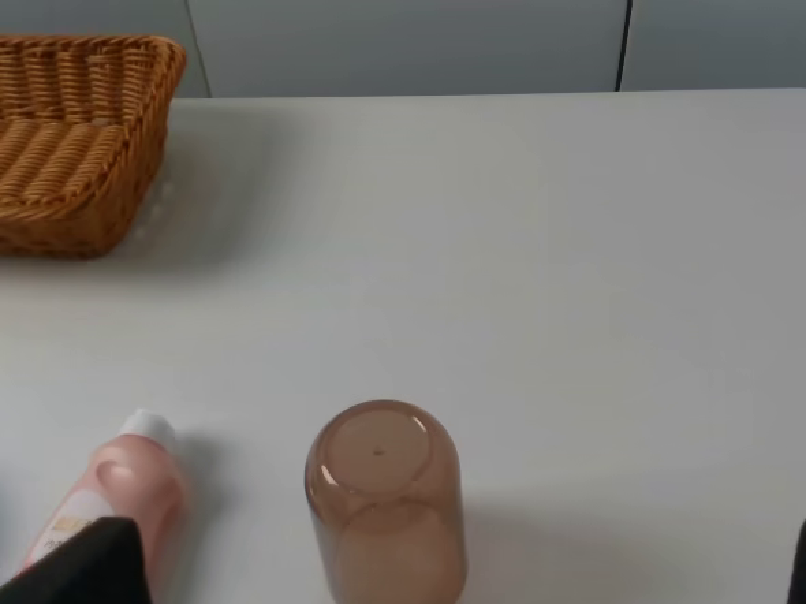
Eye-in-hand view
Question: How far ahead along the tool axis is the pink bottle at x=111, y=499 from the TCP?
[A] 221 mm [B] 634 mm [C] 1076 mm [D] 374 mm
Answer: A

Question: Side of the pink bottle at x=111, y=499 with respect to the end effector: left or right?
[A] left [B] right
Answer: A

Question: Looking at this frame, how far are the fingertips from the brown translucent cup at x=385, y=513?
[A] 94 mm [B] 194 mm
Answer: B

